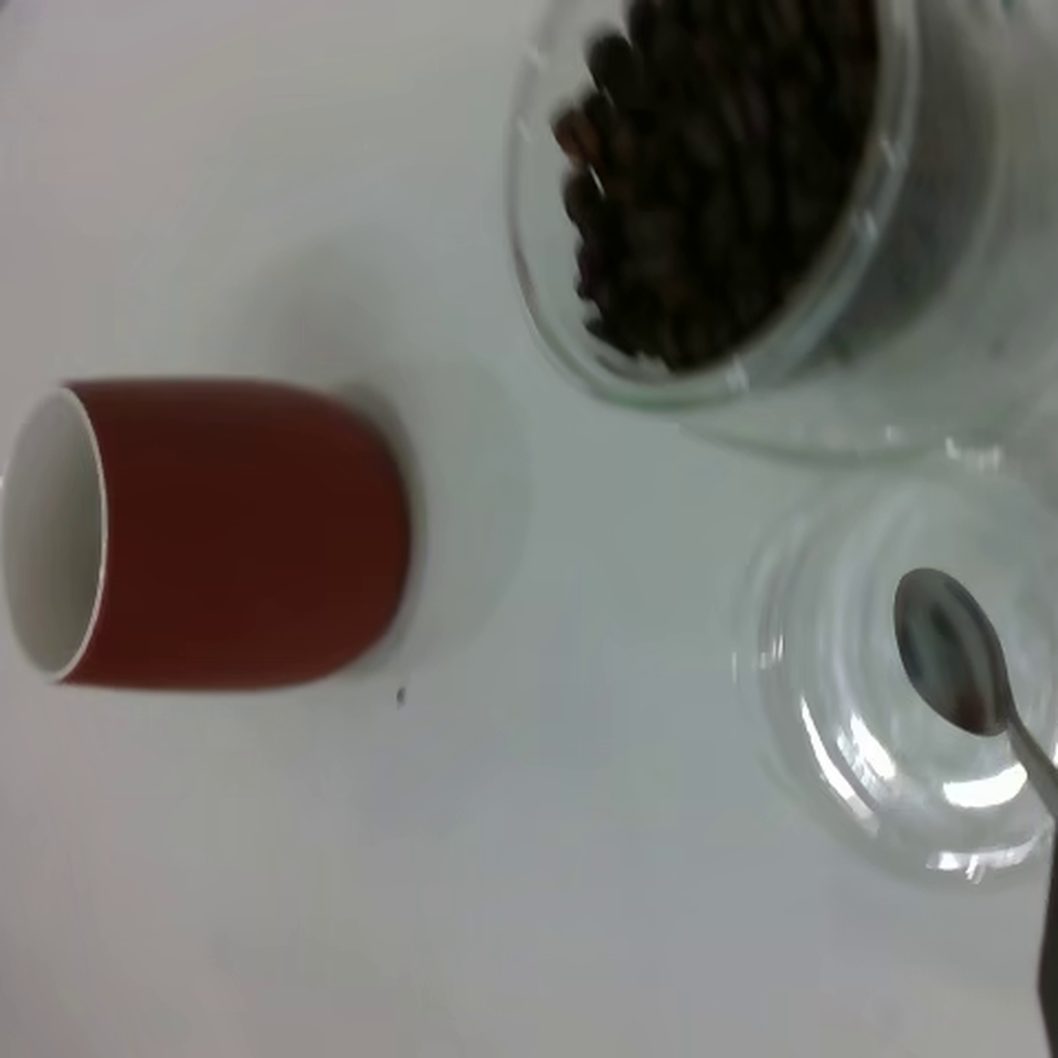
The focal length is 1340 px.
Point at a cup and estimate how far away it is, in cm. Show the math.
Position in the image: (206, 534)
Endpoints: (204, 382), (204, 688)
Size in pixels = 688 − 382 = 306 px
True size ≈ 8.4 cm
Depth = focal length × true size ÷ size in pixels = 1340 × 8.4 ÷ 306 = 36.8 cm
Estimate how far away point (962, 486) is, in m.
0.265
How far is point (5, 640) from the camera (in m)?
0.618
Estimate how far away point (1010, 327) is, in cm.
25.4
